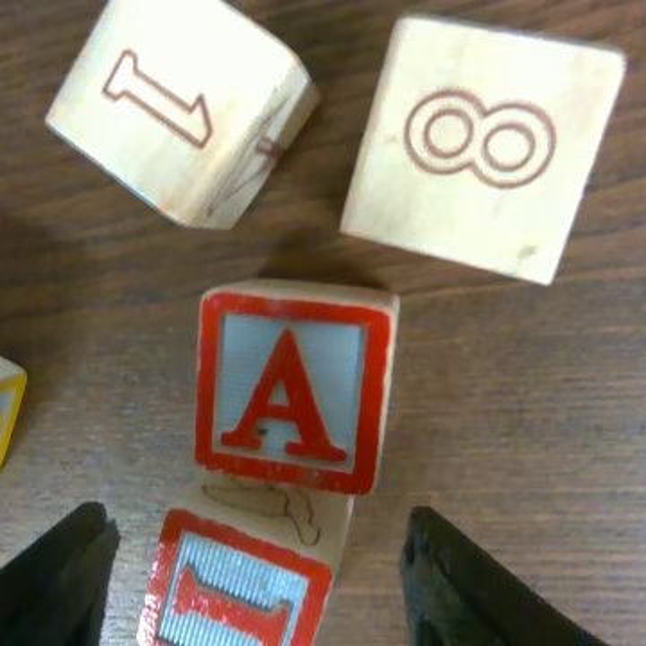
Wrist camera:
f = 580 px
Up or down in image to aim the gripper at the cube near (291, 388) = up
